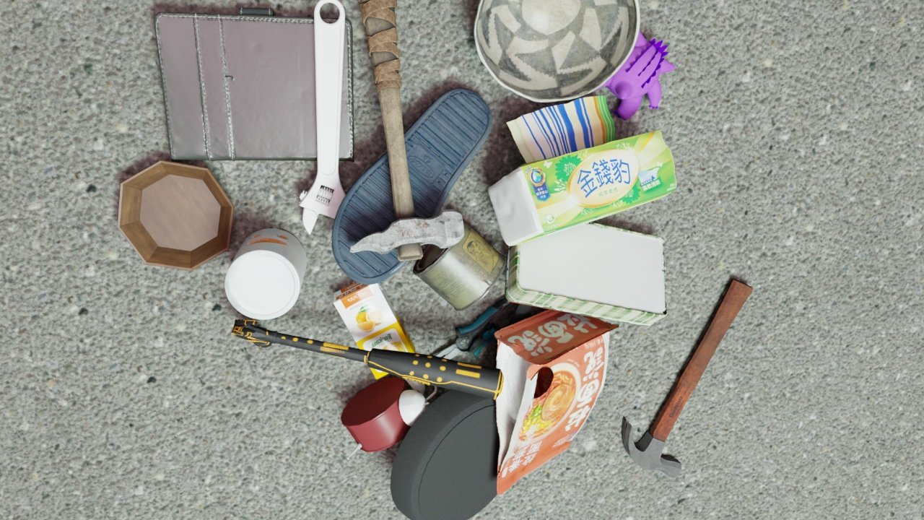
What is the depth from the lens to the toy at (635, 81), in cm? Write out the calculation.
Edges: (666, 44), (617, 115)
Real span across the view ≈ 10.3 cm
Span in pixels = √((666 - 617)² + (115 - 44)²) = 86 px
Focal length ≈ 660 px
Depth = focal length · real span / span in pixels = 660 · 10.3 / 86 = 79.0 cm
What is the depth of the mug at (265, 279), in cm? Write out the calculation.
Edges: (265, 228), (265, 320)
Real span across the view ≈ 10.6 cm
Span in pixels = 320 - 228 = 92 px
Depth = focal length · real span / span in pixels = 660 · 10.6 / 92 = 76.0 cm
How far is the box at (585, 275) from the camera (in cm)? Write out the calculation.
Edges: (508, 253), (665, 284)
Real span across the view ≈ 20.1 cm
Span in pixels = √((665 - 508)² + (284 - 253)²) = 160 px
Depth = focal length · real span / span in pixels = 660 · 20.1 / 160 = 82.9 cm
